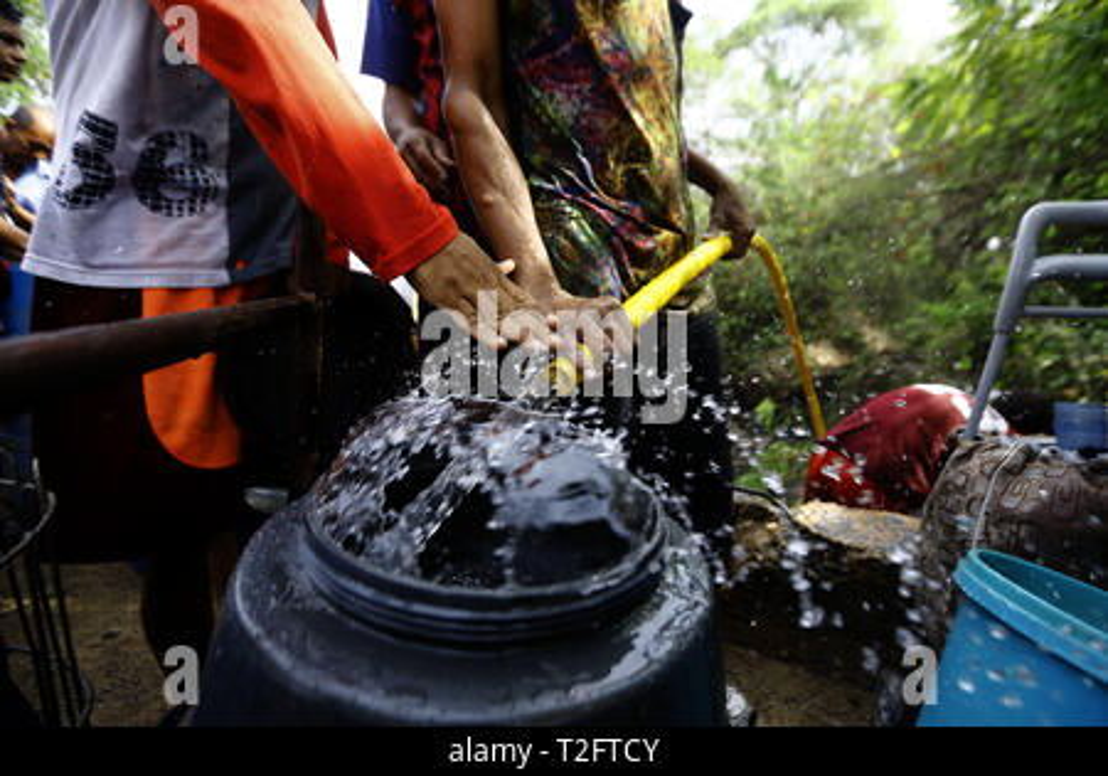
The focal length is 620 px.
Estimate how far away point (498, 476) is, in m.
0.849
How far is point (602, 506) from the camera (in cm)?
80.1
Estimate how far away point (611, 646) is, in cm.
67.3
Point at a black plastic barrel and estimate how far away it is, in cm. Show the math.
Location: (464, 639)
Endpoints: (217, 639), (715, 644)
Size in the image = sqrt((715 - 217)**2 + (644 - 639)**2) = 498 px
True size ~ 52.0 cm
Depth = focal length * true size / size in the image = 620 * 52.0 / 498 = 64.7 cm
